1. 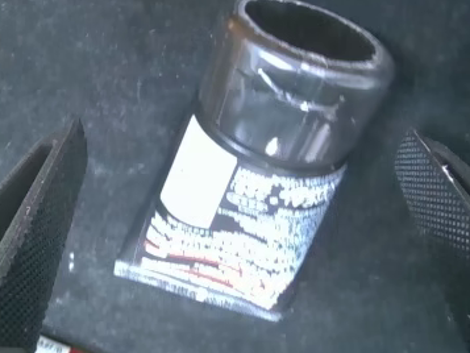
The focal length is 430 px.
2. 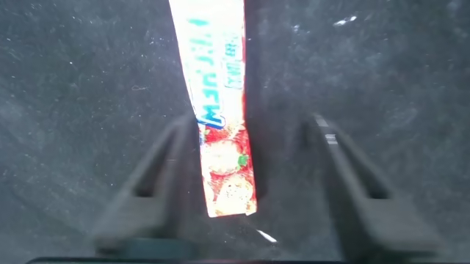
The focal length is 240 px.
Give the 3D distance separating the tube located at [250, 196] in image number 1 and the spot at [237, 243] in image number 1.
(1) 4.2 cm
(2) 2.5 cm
2
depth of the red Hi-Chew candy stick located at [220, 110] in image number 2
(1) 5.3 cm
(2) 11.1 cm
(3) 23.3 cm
2
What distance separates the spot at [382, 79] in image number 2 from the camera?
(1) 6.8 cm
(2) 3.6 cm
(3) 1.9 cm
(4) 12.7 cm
4
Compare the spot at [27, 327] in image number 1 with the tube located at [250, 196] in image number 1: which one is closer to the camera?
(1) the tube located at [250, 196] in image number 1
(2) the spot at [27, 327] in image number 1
2
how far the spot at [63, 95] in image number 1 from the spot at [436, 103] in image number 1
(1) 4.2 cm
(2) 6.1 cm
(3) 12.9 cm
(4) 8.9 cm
3
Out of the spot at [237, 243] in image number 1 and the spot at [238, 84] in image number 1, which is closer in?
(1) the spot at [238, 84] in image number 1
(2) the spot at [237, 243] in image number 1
1
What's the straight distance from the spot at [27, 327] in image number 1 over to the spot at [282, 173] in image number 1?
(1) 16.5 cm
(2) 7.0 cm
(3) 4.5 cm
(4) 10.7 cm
2
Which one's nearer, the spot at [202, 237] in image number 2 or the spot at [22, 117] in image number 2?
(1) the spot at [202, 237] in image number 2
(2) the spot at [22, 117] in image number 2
2
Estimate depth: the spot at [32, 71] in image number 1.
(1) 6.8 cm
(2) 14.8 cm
2
